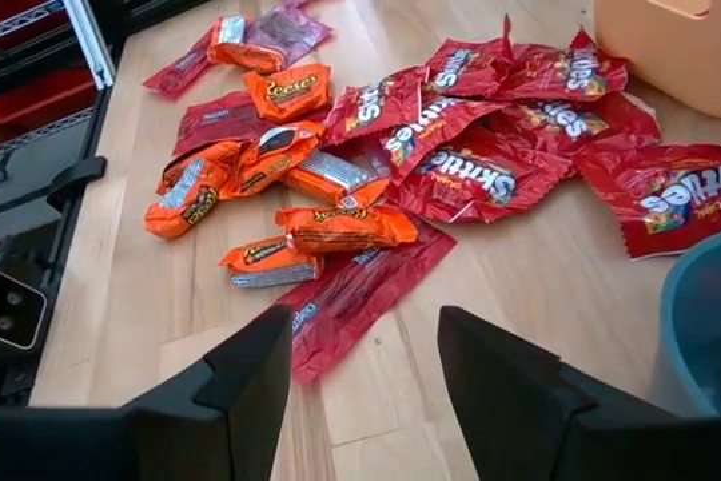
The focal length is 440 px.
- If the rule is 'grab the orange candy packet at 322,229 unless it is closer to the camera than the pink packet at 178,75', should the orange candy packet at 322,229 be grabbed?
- No.
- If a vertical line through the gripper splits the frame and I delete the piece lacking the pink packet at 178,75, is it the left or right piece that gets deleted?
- Right.
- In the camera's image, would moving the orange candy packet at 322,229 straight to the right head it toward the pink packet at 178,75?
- No.
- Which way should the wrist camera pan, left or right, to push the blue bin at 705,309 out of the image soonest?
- Left.
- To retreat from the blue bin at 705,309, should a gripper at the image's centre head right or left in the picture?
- Left.
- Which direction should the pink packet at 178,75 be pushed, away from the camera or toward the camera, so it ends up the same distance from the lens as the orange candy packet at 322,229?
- Toward the camera.
